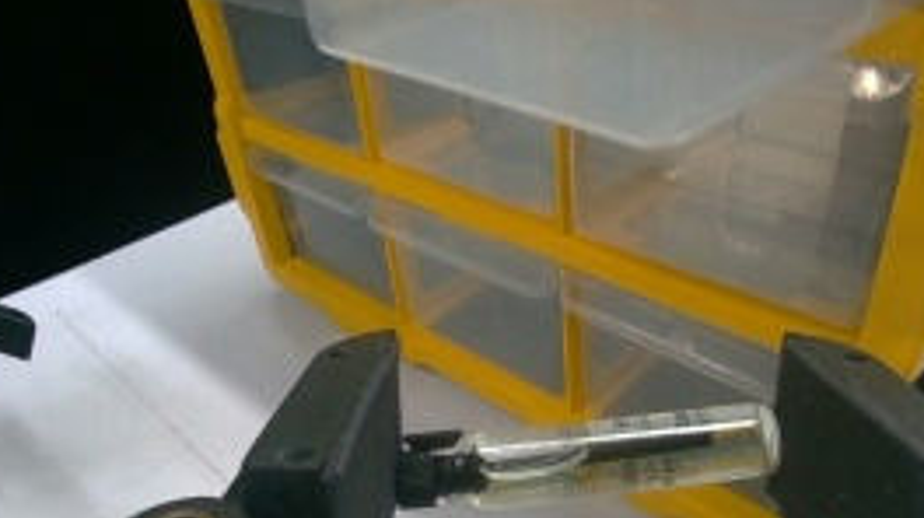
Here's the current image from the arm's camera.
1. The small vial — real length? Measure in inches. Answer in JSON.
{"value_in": 1.4}
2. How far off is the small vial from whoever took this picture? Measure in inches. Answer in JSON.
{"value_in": 3.3}
